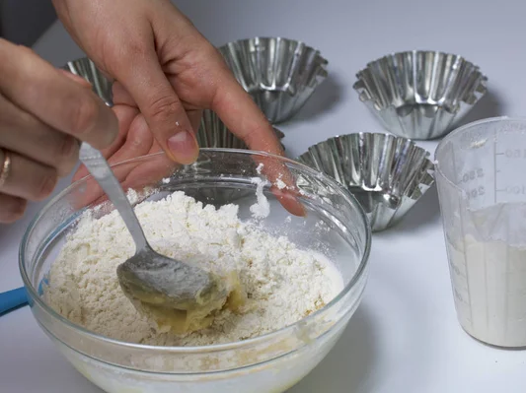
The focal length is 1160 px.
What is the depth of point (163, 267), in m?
0.640
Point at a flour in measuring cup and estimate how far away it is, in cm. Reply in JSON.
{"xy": [512, 289], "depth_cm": 64.0}
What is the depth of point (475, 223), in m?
0.630
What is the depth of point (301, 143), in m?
0.863
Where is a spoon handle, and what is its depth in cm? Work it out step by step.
Position in the image: (112, 191)
Edge pixels: (83, 143), (146, 246)
Span in the image = √((146 − 83)² + (246 − 143)²) = 121 px
True span ≈ 6.5 cm
Distance = focal length × true span / span in the image = 1160 × 6.5 / 121 = 62.3 cm
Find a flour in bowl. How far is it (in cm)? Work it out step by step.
Position in the image: (191, 242)
Edge pixels: (52, 269), (339, 275)
Span in the image = √((339 − 52)² + (275 − 269)²) = 287 px
True span ≈ 16.8 cm
Distance = focal length × true span / span in the image = 1160 × 16.8 / 287 = 67.9 cm
